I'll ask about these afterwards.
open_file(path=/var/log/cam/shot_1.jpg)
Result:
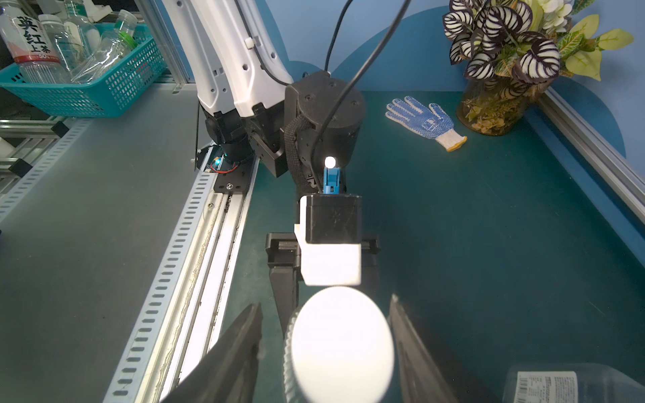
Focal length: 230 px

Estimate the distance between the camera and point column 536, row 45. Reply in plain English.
In this image, the depth of point column 536, row 45 is roughly 37.8 cm.

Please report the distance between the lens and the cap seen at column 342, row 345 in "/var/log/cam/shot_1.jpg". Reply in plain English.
The camera is separated from the cap seen at column 342, row 345 in "/var/log/cam/shot_1.jpg" by 7.9 cm.

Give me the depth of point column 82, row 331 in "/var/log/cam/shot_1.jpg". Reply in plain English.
As far as I can tell, point column 82, row 331 in "/var/log/cam/shot_1.jpg" is 33.7 cm from the camera.

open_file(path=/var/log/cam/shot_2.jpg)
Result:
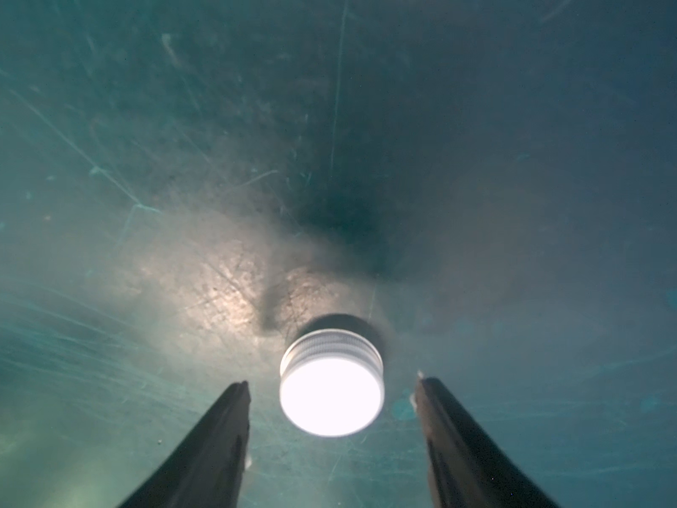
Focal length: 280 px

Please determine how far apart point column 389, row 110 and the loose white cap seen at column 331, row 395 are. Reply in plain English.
Point column 389, row 110 and the loose white cap seen at column 331, row 395 are 9.1 cm apart.

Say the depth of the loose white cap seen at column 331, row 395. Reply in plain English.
The z-distance from the camera to the loose white cap seen at column 331, row 395 is 10.6 cm.

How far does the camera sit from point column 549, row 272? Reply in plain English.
The image puts point column 549, row 272 at a depth of 10.3 cm.

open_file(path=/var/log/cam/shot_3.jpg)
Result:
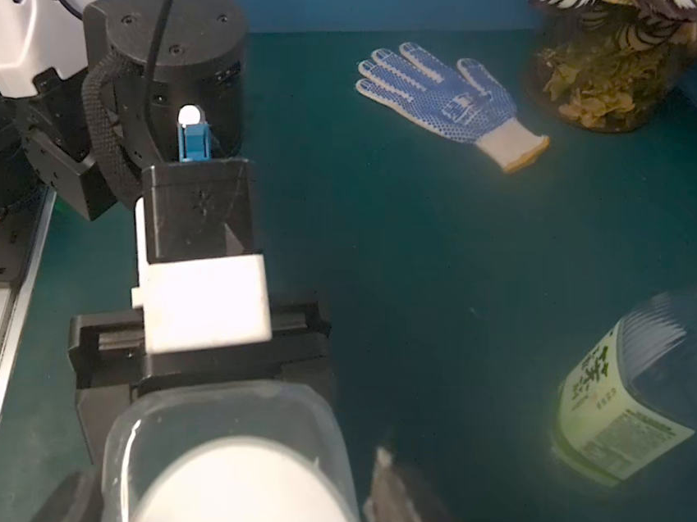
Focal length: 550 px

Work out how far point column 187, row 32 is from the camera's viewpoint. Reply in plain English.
The camera's distance to point column 187, row 32 comes out to 22.6 cm.

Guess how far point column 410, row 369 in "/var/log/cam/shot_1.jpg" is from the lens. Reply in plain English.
Looking through the camera, point column 410, row 369 in "/var/log/cam/shot_1.jpg" is about 7.2 cm away.

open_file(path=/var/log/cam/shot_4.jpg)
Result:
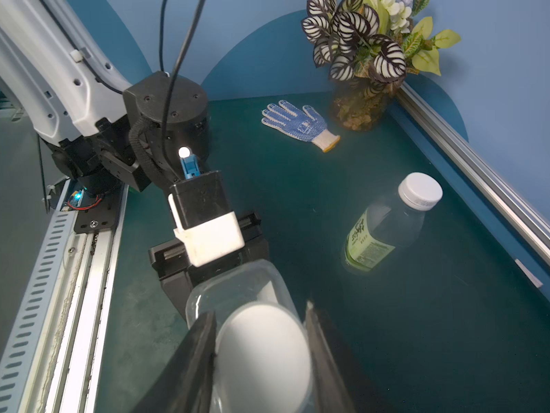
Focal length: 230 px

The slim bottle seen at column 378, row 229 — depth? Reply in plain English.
The slim bottle seen at column 378, row 229 lies at roughly 33.0 cm from the camera.

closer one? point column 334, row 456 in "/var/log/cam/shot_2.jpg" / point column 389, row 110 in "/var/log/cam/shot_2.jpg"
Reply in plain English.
In the comparison between point column 334, row 456 in "/var/log/cam/shot_2.jpg" and point column 389, row 110 in "/var/log/cam/shot_2.jpg", the closer to the camera is point column 389, row 110 in "/var/log/cam/shot_2.jpg".

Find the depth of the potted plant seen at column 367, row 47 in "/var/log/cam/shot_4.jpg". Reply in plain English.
From the lens, the potted plant seen at column 367, row 47 in "/var/log/cam/shot_4.jpg" is about 46.1 cm away.

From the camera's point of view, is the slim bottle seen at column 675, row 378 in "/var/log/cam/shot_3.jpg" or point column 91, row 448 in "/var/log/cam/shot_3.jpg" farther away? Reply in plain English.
From the camera's viewpoint, the farther of point column 91, row 448 in "/var/log/cam/shot_3.jpg" and the slim bottle seen at column 675, row 378 in "/var/log/cam/shot_3.jpg" is the slim bottle seen at column 675, row 378 in "/var/log/cam/shot_3.jpg".

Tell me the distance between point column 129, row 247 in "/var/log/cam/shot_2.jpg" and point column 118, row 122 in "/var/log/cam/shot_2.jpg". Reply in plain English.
The segment joining point column 129, row 247 in "/var/log/cam/shot_2.jpg" and point column 118, row 122 in "/var/log/cam/shot_2.jpg" has a length of 3.6 cm.

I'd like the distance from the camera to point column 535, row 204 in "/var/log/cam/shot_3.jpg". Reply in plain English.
The image puts point column 535, row 204 in "/var/log/cam/shot_3.jpg" at a depth of 60.3 cm.

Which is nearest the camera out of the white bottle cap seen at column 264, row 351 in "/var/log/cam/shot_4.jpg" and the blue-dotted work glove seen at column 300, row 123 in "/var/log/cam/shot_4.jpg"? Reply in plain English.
Between the white bottle cap seen at column 264, row 351 in "/var/log/cam/shot_4.jpg" and the blue-dotted work glove seen at column 300, row 123 in "/var/log/cam/shot_4.jpg", the one that comes first in depth is the white bottle cap.

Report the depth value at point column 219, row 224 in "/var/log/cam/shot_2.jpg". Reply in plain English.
The image puts point column 219, row 224 in "/var/log/cam/shot_2.jpg" at a depth of 9.0 cm.

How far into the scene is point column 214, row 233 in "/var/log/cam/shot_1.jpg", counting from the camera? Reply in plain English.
Point column 214, row 233 in "/var/log/cam/shot_1.jpg" has a depth from the camera of 43.2 cm.

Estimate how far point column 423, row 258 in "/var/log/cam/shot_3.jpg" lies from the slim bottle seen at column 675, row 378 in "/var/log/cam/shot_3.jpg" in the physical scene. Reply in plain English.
The Euclidean distance from the slim bottle seen at column 675, row 378 in "/var/log/cam/shot_3.jpg" to point column 423, row 258 in "/var/log/cam/shot_3.jpg" measures 23.4 cm.

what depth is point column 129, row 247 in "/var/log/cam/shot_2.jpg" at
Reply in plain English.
Point column 129, row 247 in "/var/log/cam/shot_2.jpg" lies at roughly 9.1 cm from the camera.

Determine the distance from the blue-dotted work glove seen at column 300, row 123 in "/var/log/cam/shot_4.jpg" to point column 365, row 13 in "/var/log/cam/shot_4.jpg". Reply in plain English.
The 3D distance between the blue-dotted work glove seen at column 300, row 123 in "/var/log/cam/shot_4.jpg" and point column 365, row 13 in "/var/log/cam/shot_4.jpg" comes to 26.6 cm.

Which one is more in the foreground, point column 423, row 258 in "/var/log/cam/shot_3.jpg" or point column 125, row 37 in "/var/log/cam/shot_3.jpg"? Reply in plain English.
Comparing point column 423, row 258 in "/var/log/cam/shot_3.jpg" with point column 125, row 37 in "/var/log/cam/shot_3.jpg", the nearer to the camera is point column 125, row 37 in "/var/log/cam/shot_3.jpg".

